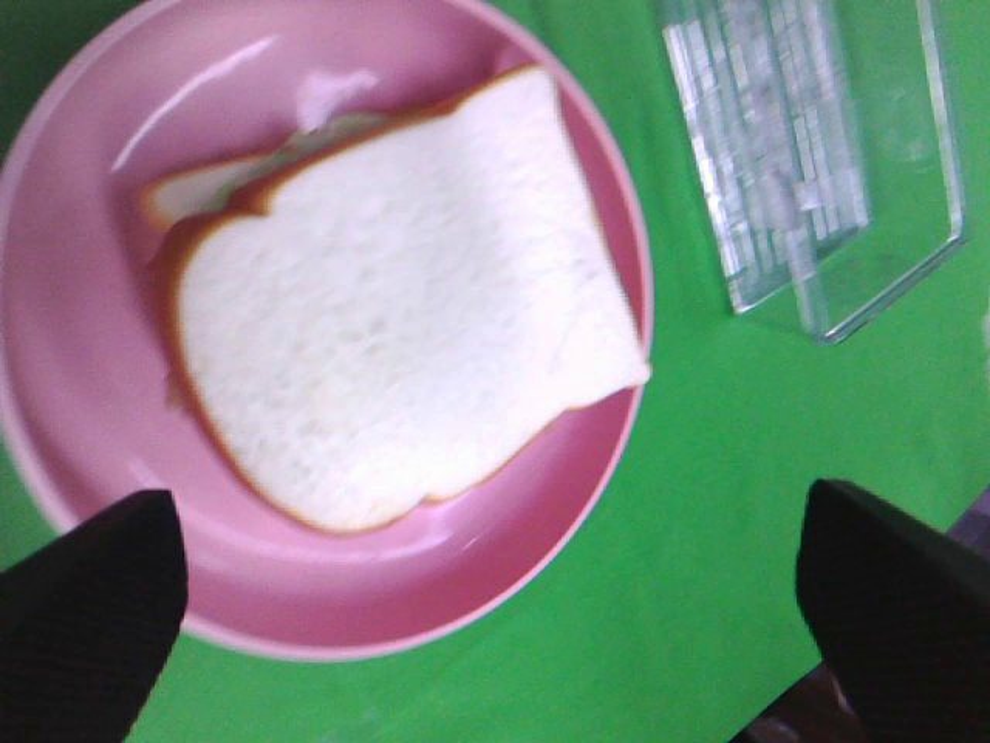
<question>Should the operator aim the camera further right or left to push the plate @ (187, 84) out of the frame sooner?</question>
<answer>Right.</answer>
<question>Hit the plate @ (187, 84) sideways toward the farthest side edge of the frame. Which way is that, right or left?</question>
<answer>Right.</answer>
